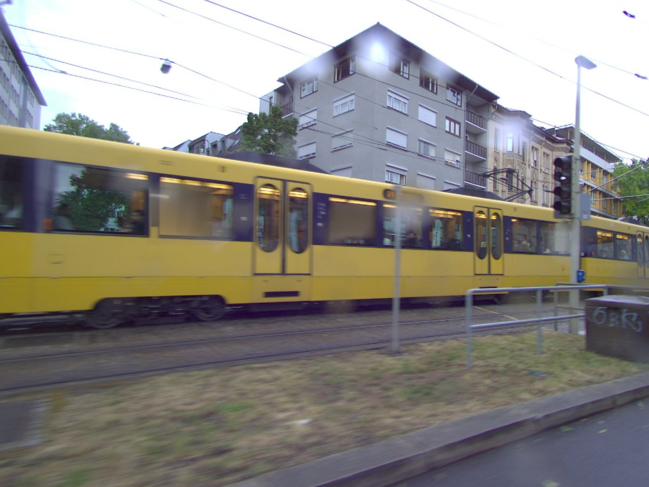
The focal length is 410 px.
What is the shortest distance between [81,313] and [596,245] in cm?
1828

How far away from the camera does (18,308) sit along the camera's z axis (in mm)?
6851

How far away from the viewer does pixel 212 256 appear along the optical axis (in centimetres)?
846

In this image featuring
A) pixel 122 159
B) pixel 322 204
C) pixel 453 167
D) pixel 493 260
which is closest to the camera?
pixel 122 159

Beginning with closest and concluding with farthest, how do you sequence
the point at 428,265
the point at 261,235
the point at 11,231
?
the point at 11,231 < the point at 261,235 < the point at 428,265

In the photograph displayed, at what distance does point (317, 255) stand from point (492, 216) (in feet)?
23.0

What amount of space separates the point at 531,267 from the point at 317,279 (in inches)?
345

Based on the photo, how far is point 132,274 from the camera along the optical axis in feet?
25.3

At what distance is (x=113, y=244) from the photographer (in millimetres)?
7526

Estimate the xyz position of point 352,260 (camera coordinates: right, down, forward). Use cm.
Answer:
(70, 40, 1025)

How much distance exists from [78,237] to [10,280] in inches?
45.7

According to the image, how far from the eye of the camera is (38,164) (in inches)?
275

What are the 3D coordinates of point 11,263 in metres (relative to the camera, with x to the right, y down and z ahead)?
(-5.12, 0.32, 6.80)

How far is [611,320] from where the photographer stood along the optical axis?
5438 mm

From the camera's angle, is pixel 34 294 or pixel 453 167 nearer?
pixel 34 294

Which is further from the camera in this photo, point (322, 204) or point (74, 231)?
point (322, 204)

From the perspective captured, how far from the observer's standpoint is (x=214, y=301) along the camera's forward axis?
874cm

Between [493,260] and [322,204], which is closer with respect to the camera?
[322,204]

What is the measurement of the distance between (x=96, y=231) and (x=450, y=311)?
8105 millimetres

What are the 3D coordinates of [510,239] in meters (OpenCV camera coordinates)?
(6.29, -0.12, 13.66)

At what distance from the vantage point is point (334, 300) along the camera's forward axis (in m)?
10.2

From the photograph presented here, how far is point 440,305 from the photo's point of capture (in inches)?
470

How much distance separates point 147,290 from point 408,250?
6710 mm
